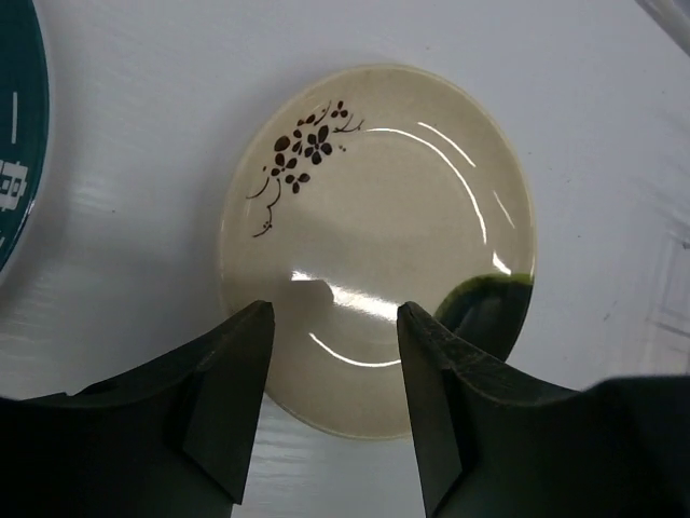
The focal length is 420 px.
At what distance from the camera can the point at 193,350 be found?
0.330 ft

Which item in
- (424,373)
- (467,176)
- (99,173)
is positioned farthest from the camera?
(467,176)

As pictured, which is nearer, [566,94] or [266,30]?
[266,30]

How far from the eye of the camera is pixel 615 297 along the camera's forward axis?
0.849 ft

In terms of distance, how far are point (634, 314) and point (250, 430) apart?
0.256 metres

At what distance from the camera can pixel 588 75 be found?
238 millimetres

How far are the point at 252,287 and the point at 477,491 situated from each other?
10.7 cm

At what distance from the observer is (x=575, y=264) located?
0.787 feet

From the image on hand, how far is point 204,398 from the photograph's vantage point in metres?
0.091

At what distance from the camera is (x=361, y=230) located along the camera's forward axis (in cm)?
17.3

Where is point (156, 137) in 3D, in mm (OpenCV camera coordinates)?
(-63, -42, 139)

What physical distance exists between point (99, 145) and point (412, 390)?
0.124 m

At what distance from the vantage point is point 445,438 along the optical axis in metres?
0.085

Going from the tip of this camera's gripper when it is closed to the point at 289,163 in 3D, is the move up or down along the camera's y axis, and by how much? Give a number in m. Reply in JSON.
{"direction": "up", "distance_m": 0.054}

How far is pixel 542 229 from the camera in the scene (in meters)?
0.225

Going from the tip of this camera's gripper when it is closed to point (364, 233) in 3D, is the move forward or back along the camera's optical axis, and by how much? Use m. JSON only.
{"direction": "forward", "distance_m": 0.024}

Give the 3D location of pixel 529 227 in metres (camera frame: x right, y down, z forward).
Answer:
(0.089, -0.019, 0.207)

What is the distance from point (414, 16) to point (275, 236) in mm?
116

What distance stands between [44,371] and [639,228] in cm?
31.8

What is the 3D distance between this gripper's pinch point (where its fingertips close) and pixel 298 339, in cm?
2.3

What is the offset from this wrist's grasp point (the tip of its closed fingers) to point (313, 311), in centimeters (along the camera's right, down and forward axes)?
(-0.8, 0.2, 1.7)

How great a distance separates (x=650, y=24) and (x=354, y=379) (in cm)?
28.8

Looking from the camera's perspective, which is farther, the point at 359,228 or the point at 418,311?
the point at 359,228

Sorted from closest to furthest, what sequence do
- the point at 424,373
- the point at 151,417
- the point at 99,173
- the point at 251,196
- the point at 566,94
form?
the point at 151,417, the point at 424,373, the point at 99,173, the point at 251,196, the point at 566,94

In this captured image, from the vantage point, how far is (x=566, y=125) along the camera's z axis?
23.1cm

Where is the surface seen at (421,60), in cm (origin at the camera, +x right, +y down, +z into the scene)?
(3.2, -9.0, 18.5)

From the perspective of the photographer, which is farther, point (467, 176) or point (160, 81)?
point (467, 176)
